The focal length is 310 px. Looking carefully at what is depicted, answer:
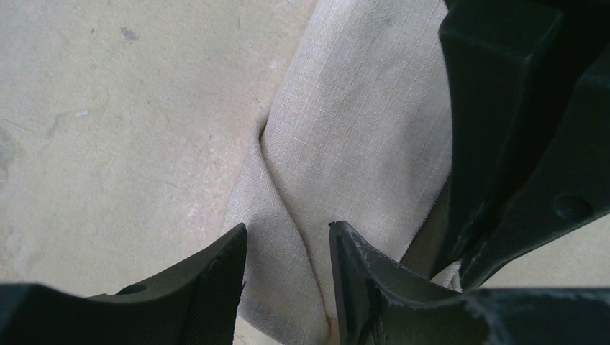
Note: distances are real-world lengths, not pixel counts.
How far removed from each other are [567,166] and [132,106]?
19.2cm

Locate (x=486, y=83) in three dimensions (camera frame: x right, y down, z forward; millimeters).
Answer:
(40, -21, 69)

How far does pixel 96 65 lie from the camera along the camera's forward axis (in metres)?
0.172

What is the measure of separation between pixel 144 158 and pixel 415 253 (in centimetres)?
15.5

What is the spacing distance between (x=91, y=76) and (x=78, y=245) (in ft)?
0.330

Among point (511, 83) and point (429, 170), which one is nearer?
point (511, 83)

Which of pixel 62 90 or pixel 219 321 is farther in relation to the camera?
pixel 62 90

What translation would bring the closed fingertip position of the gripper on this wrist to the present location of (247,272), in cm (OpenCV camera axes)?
(-2.3, 2.2, 0.3)

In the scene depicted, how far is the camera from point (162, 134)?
0.565 feet

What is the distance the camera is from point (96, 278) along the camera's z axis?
0.610 feet

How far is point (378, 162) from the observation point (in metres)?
0.152

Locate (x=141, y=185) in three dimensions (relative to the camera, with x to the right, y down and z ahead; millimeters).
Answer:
(-97, 6, 177)

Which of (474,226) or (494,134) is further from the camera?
(474,226)

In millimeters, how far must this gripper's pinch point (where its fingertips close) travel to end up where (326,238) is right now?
19

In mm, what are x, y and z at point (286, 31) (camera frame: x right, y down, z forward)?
(-12, -75, 159)

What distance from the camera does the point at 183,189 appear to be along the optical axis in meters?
0.174

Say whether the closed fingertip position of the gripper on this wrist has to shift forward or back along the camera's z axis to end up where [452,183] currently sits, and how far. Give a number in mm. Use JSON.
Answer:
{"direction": "back", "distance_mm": 43}

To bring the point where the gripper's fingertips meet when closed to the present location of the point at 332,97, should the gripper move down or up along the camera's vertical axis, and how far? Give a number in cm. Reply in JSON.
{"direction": "up", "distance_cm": 6.2}

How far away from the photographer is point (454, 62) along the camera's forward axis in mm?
71

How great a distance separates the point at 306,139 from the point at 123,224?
0.397 ft

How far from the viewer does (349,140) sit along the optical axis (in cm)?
15.1

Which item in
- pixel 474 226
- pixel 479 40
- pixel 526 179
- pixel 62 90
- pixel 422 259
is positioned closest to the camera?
pixel 479 40

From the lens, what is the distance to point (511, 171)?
88 millimetres

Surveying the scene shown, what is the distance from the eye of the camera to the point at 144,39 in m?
0.168

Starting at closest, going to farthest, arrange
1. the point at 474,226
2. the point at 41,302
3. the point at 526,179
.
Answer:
the point at 41,302, the point at 526,179, the point at 474,226

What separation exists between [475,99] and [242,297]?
0.131 m

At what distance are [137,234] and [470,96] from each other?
7.21 inches
